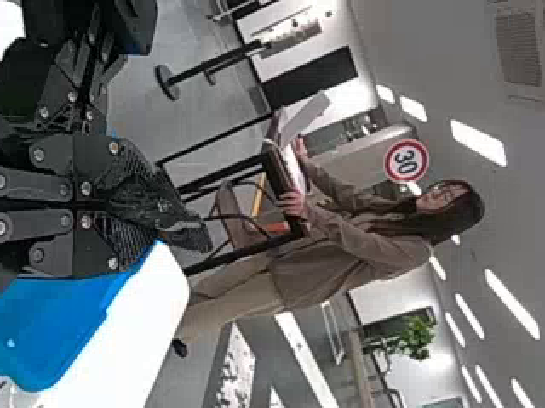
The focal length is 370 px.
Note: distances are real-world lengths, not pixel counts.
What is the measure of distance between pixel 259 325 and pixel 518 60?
3091mm

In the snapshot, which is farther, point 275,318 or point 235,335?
point 275,318

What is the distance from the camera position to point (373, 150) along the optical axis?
6102 mm

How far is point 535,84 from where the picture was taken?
2.772 m

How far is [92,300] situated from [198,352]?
6.390 feet

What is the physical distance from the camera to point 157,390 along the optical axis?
175.5cm

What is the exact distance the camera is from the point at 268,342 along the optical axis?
3.437 m

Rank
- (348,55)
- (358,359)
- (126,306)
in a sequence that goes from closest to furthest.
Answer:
(126,306) < (348,55) < (358,359)

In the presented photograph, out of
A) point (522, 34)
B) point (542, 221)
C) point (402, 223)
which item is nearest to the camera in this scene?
point (402, 223)

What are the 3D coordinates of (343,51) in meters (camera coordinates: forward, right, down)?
(6.366, 1.224, -2.643)

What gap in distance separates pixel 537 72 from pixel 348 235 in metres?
2.473

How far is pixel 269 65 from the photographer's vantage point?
6.395 meters

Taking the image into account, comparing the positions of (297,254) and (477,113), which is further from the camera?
(477,113)

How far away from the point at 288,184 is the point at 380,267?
1.634 ft

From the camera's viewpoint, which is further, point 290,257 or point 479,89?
point 479,89

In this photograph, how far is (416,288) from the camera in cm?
951.4

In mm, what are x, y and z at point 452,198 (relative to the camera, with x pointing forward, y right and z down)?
(1423, 696, -23)

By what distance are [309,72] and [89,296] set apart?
6589mm

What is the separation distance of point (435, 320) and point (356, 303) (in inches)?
79.64

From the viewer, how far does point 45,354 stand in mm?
363

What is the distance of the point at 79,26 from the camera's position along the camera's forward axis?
217 millimetres

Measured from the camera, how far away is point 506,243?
4.585 meters

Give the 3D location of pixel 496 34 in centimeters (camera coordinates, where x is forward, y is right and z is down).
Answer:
(296.6, 182.3, -138.2)
